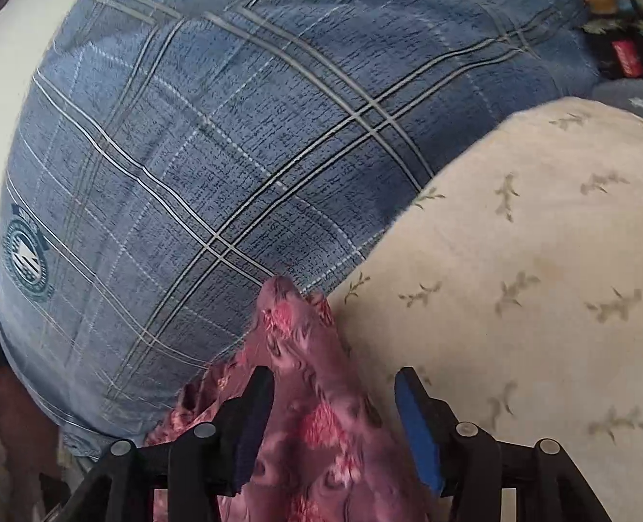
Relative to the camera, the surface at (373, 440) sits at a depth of 10 cm.
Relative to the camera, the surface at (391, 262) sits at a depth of 18 cm.
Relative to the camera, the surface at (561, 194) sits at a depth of 11 cm.
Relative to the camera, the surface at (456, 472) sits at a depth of 6 cm.
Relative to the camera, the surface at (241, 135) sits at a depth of 19 cm.
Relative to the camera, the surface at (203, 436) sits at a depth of 7 cm.
